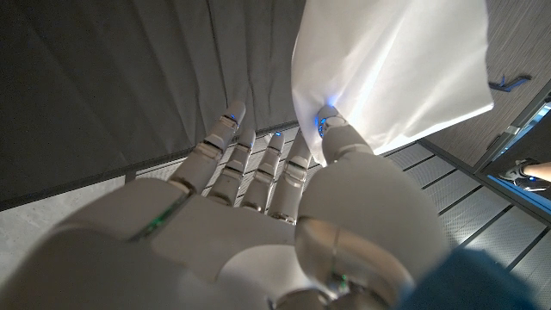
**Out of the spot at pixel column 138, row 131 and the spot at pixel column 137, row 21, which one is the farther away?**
the spot at pixel column 138, row 131

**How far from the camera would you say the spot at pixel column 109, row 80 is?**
507 millimetres

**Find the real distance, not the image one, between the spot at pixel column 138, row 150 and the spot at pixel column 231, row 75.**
385 millimetres

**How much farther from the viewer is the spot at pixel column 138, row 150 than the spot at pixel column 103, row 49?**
171 millimetres

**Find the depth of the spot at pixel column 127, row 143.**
615 millimetres

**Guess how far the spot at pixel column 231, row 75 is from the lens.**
640 millimetres

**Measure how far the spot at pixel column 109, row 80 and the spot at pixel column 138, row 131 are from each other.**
148 millimetres

